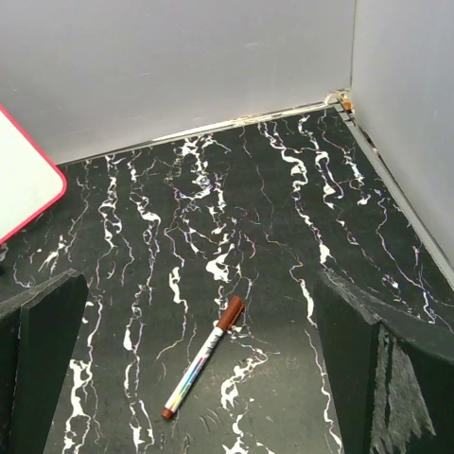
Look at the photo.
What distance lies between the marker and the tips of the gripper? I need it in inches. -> 10.9 in
